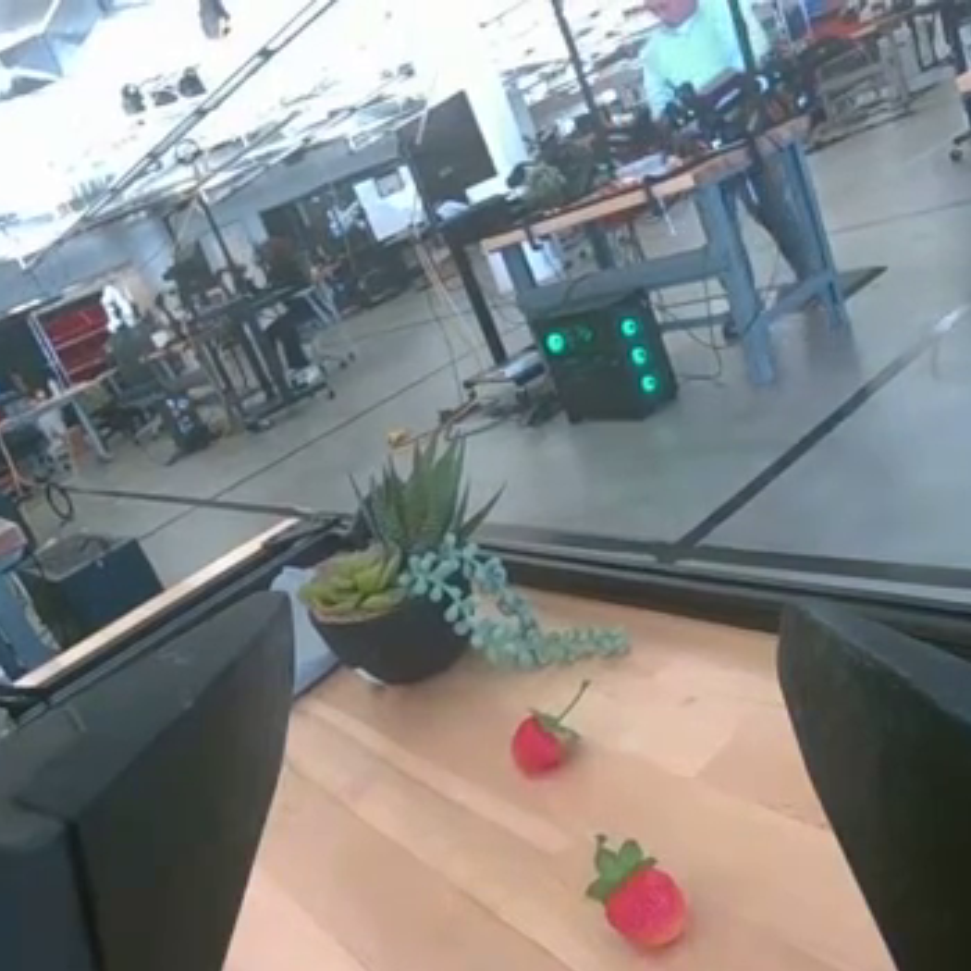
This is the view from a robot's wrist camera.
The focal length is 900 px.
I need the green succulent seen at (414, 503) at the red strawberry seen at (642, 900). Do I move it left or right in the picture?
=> right
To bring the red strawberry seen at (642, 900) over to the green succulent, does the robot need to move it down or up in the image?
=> up
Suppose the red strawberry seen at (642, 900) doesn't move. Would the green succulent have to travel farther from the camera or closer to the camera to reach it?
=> closer
